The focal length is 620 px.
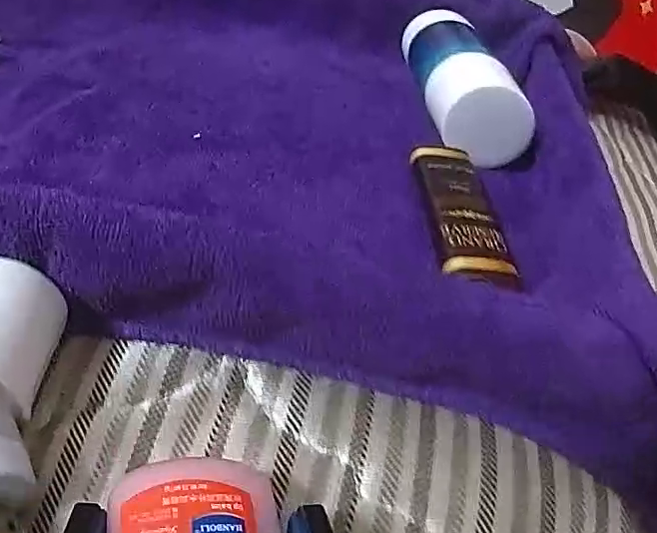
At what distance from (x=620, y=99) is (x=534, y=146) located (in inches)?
4.34

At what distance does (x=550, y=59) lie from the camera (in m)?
0.244

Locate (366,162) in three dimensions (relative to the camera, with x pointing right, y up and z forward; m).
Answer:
(0.014, 0.037, 0.215)

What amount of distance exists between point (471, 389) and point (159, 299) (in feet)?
0.248

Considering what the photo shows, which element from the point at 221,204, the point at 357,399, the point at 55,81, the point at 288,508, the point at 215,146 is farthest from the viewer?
the point at 55,81

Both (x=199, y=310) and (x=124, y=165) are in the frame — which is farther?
(x=124, y=165)

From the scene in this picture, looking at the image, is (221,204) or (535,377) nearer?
(535,377)

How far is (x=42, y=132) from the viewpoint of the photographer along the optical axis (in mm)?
208

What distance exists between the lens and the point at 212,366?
148 mm

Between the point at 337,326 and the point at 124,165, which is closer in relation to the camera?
the point at 337,326

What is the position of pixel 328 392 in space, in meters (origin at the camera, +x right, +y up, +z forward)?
(0.000, -0.030, 0.147)

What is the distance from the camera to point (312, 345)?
5.52 inches

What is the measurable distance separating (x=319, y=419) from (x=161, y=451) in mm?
38

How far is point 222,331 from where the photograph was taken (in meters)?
0.143

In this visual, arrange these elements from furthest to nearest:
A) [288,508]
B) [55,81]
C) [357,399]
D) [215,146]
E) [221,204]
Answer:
[55,81] → [215,146] → [221,204] → [357,399] → [288,508]

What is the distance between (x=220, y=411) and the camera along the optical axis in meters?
0.139

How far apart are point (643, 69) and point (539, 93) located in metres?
0.109

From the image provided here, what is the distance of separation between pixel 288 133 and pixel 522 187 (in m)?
0.087

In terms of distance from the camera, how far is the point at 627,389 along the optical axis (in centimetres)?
12.6

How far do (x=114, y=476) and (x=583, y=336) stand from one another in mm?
107

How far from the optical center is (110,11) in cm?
28.2

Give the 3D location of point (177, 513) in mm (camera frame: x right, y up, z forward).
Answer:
(-26, -44, 100)

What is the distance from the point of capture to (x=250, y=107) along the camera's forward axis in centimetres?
23.2
